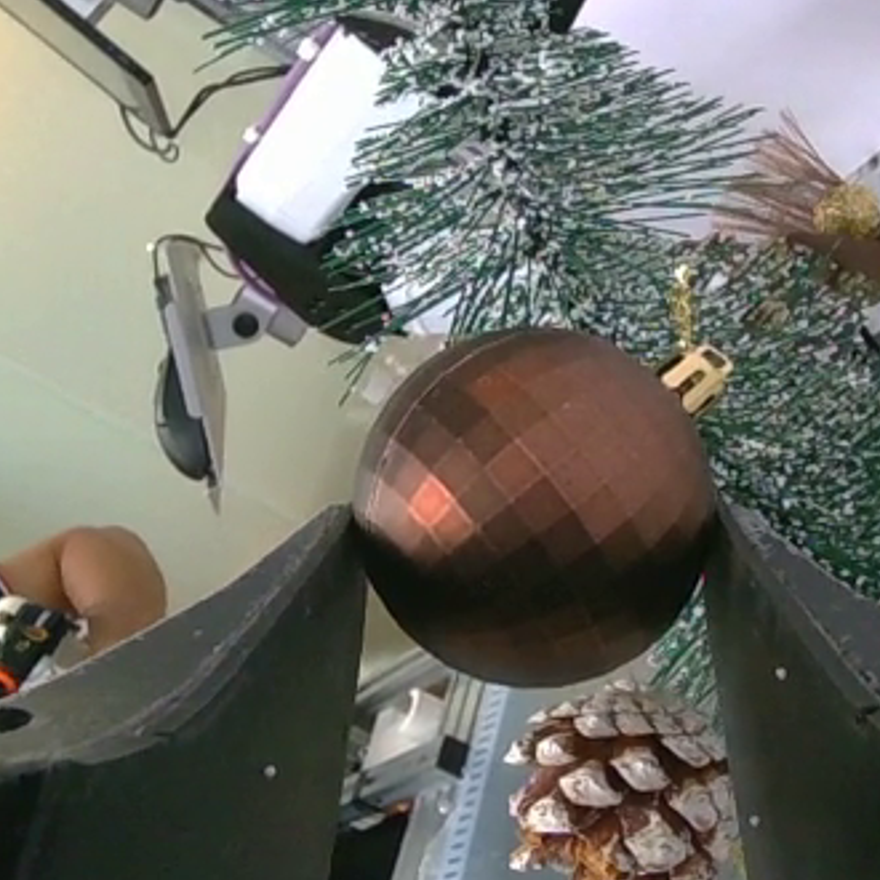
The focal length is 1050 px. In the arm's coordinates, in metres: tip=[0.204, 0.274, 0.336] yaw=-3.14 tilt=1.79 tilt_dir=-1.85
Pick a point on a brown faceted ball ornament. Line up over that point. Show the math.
Brown faceted ball ornament: at (537, 502)
Spot straight below the gripper: (534, 519)
Error right in the picture: about 0.012 m
Error up in the picture: about -0.017 m
Picture right, in the arm's axes = (cos(yaw), sin(yaw)) = (cos(-3.14), sin(-3.14)) = (-1.000, -0.002)
Picture up, in the arm's axes = (-sin(yaw), cos(yaw)) = (0.002, -1.000)
Move = error right * picture right + error up * picture up = 0.012 * (-1.000, -0.002) + (-0.017) * (0.002, -1.000) = (-0.012, 0.017) m
Target = tip + move = (0.204, 0.274) + (-0.012, 0.017) = (0.192, 0.291) m
Length of the move = sqrt((-0.012)^2 + 0.017^2) = 0.021 m
Lined up already (within 0.02 m)? 0.021 >= 0.02, so no
